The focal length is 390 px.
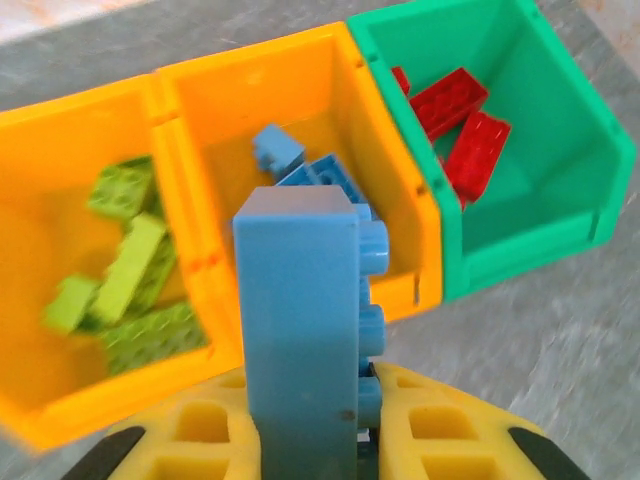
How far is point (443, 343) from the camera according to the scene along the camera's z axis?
0.26 meters

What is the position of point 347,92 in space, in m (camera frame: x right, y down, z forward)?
(0.015, -0.093, 0.251)

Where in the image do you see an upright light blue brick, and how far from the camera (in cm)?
(300,331), 6.1 cm

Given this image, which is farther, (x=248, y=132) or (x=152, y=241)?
(x=248, y=132)

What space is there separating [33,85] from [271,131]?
0.21m

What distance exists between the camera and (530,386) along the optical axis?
25.2cm

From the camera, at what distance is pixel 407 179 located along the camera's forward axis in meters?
0.21

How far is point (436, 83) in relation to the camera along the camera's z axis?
291mm

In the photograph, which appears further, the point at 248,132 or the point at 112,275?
the point at 248,132

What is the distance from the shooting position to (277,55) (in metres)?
0.24

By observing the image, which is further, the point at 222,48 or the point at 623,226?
the point at 222,48

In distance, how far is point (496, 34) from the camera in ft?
0.90

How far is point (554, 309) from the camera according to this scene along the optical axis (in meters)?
0.27

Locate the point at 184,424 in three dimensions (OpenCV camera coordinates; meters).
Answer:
(-0.023, 0.031, 0.065)

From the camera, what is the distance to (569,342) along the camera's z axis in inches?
10.27

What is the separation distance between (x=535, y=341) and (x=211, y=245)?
0.22 m

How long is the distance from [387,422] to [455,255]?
0.550 ft

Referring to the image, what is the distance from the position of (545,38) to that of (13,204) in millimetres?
347
